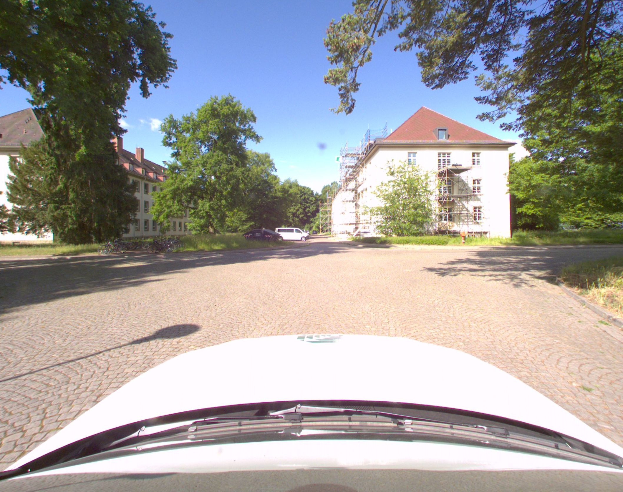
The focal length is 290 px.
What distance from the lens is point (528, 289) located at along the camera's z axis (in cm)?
735

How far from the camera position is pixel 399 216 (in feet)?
98.3

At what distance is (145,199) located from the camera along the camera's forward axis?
54.6m

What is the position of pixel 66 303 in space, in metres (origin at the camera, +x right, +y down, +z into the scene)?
(-5.54, 1.27, 6.69)

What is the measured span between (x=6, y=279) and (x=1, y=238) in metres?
34.9

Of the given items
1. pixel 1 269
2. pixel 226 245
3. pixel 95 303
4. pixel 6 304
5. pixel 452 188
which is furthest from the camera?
pixel 452 188

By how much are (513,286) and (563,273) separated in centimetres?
202

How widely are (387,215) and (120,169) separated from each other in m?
26.8

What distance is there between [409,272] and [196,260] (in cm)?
1122

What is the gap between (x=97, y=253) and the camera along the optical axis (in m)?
22.0

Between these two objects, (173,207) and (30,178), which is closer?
(30,178)

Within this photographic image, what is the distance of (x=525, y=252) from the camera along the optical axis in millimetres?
17480

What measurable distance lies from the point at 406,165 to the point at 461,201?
27.2ft

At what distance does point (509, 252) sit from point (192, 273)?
17694 mm

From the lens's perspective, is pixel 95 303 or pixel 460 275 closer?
pixel 95 303

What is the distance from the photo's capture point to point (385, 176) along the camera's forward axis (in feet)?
115

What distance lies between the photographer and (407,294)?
6715 mm

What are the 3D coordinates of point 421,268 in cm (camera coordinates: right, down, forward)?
(441, 86, 1140)

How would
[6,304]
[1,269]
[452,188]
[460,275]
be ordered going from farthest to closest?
[452,188]
[1,269]
[460,275]
[6,304]

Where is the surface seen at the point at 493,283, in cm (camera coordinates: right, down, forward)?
(521, 103, 813)

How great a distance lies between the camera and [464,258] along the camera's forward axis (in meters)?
14.5

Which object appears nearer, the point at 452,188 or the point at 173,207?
the point at 452,188

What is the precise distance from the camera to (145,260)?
16.6 m
